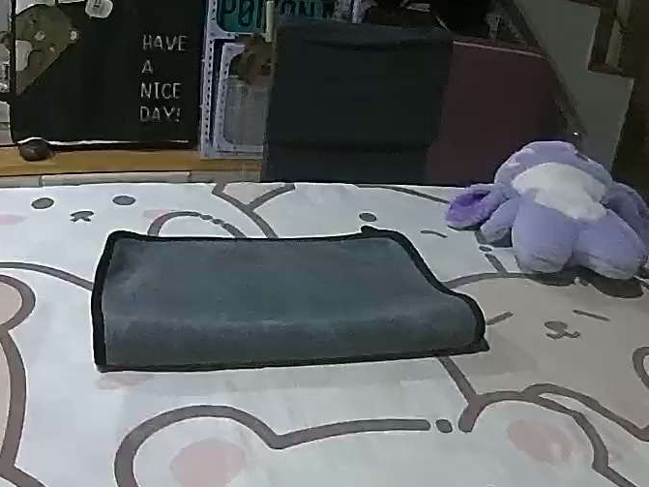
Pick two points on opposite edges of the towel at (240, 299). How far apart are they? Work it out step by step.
True size: about 30.0 cm
Opposite edges: (91, 302), (469, 296)
Size in pixels = sqrt((469 - 91)^2 + (302 - 296)^2) = 378 px
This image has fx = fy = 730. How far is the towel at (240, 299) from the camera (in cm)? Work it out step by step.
Depth = focal length * true size / size in pixels = 730 * 30.0 / 378 = 57.9 cm
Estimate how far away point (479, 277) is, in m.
0.680
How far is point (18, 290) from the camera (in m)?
0.563
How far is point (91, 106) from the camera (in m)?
2.118
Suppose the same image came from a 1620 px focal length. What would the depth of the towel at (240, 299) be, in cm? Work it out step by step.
Depth = focal length * true size / size in pixels = 1620 * 30.0 / 378 = 128.6 cm
